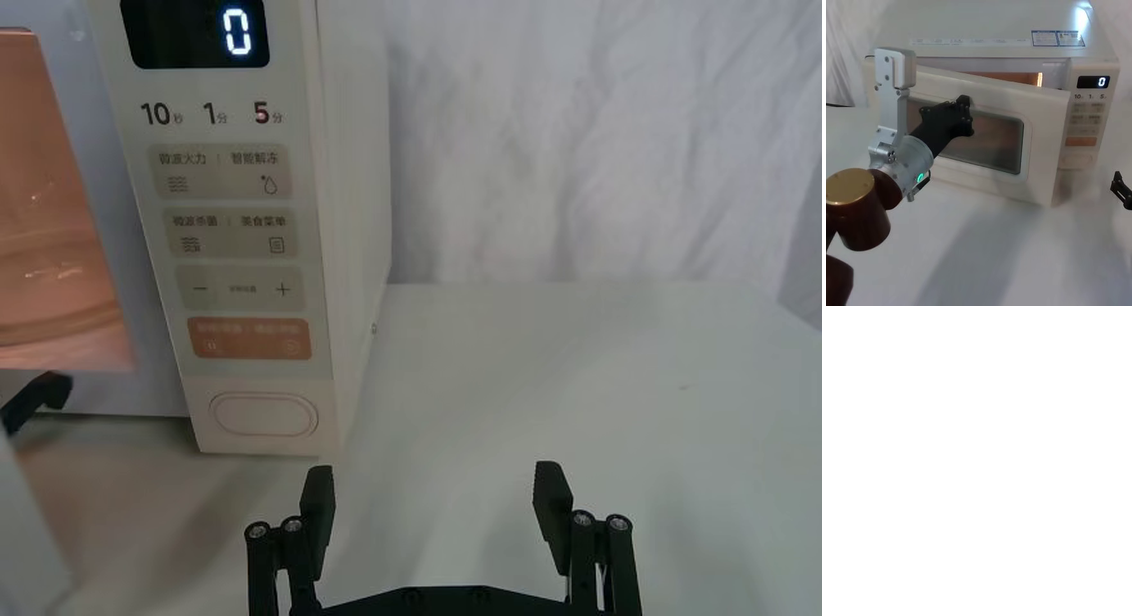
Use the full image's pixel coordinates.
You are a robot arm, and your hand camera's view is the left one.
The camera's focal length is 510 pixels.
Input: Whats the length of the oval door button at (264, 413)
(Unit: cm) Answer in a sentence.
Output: Along its longest axis, the oval door button at (264, 413) measures 5.6 cm.
